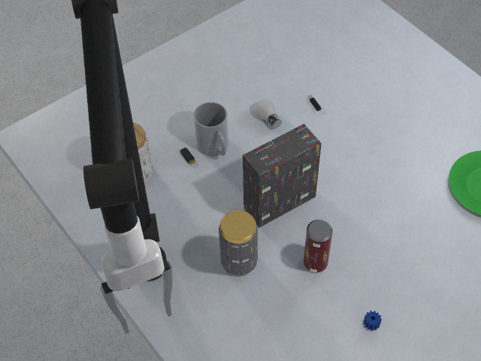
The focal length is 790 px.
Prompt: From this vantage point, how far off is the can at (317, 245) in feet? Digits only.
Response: 5.3

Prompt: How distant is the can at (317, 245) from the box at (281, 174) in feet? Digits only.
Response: 0.5

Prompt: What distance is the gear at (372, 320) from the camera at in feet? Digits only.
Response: 5.3

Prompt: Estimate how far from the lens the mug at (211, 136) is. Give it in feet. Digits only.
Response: 6.0

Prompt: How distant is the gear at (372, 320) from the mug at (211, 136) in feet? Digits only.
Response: 1.8

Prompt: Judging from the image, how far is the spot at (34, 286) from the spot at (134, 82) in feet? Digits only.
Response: 3.2

